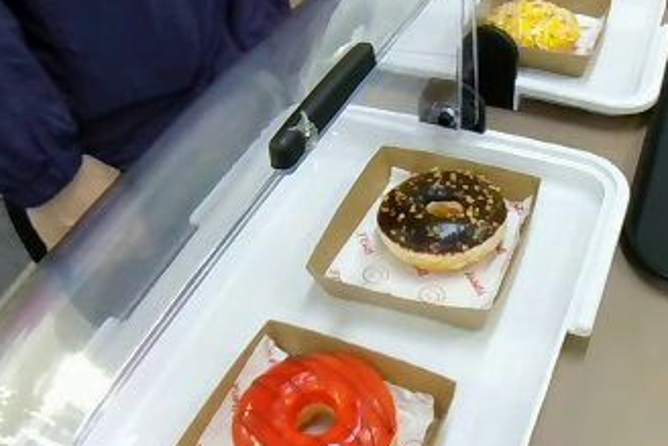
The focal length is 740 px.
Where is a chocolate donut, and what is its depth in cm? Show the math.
Pixel: (444, 216)
Opposite edges: (377, 219), (506, 219)
Apparent size = 506 - 377 = 129 px
True size ≈ 9.4 cm
Distance = focal length * true size / apparent size = 740 * 9.4 / 129 = 53.9 cm
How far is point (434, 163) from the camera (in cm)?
57.9
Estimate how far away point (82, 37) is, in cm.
55.9
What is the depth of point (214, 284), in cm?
53.2
